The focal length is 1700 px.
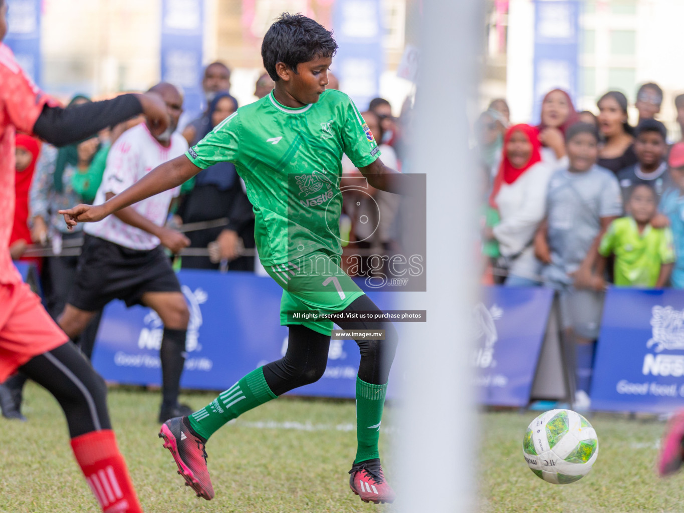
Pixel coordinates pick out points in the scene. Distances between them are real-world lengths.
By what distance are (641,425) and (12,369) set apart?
731cm

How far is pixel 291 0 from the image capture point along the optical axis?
23.6 metres

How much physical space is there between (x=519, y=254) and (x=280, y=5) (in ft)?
36.7

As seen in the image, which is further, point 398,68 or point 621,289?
point 621,289

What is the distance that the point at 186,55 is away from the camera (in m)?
20.8

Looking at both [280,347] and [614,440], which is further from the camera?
[280,347]

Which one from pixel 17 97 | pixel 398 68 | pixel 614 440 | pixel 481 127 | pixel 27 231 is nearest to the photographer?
pixel 481 127

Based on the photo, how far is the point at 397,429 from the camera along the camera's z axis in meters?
3.35

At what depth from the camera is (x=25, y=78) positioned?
17.8 feet

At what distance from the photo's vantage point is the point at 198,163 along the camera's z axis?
6.92 meters

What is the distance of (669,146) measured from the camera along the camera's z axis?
1329 centimetres

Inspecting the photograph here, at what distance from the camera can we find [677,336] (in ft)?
41.8

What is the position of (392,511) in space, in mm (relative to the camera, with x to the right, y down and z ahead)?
(165, 837, 5596)

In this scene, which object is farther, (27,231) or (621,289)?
(27,231)

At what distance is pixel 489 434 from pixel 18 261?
611cm

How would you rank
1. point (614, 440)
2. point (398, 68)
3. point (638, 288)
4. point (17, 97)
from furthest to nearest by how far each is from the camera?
point (638, 288)
point (614, 440)
point (398, 68)
point (17, 97)

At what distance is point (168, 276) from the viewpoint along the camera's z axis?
37.1 ft

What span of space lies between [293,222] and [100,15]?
17.2 meters

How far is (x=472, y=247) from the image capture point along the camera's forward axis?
10.3 ft

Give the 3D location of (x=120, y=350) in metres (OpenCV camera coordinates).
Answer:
(-1.88, 0.80, 14.52)

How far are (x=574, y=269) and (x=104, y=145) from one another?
204 inches

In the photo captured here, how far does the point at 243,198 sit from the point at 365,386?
7.44 m

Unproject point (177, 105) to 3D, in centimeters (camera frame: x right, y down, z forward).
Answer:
(-112, -102, 1154)
